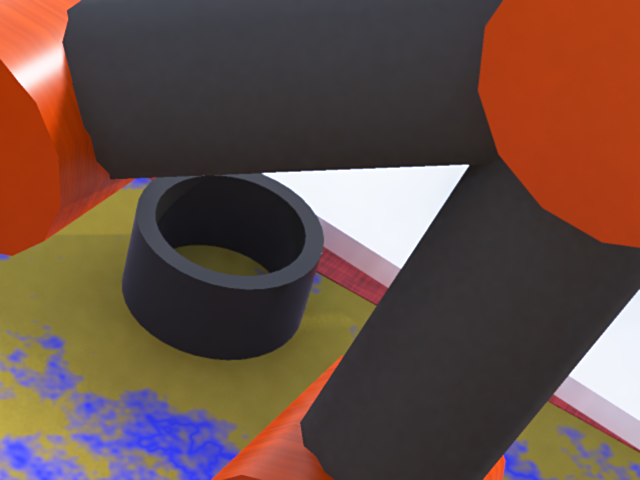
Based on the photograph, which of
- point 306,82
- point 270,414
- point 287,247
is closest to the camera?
point 306,82

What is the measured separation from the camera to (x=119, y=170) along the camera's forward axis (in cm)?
54.5

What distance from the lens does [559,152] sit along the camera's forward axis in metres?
0.432

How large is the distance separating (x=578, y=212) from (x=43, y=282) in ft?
1.426

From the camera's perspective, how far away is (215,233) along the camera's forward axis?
86.3 cm

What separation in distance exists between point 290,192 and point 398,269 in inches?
2.89

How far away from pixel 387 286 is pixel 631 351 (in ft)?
0.435

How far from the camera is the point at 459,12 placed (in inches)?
17.82

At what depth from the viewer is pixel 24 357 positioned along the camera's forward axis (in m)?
0.776

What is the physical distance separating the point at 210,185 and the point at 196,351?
0.301ft

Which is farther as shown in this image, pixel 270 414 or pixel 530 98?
pixel 270 414

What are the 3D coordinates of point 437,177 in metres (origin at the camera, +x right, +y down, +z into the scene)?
(0.067, -0.036, 0.933)

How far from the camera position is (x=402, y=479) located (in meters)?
0.544

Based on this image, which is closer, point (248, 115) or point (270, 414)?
point (248, 115)

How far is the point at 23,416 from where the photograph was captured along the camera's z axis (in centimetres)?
74.8

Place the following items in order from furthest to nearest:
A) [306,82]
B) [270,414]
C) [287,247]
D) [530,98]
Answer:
1. [287,247]
2. [270,414]
3. [306,82]
4. [530,98]

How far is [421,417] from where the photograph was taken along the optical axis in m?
0.523

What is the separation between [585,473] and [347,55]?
0.392 meters

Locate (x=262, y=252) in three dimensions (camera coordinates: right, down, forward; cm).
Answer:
(-3.0, 0.7, 86.2)

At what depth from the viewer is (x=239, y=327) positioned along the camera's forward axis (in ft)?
2.600

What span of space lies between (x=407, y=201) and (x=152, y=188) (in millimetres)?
161

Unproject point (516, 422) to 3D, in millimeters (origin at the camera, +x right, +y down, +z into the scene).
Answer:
(63, 59, 527)

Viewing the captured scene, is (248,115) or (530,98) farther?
(248,115)
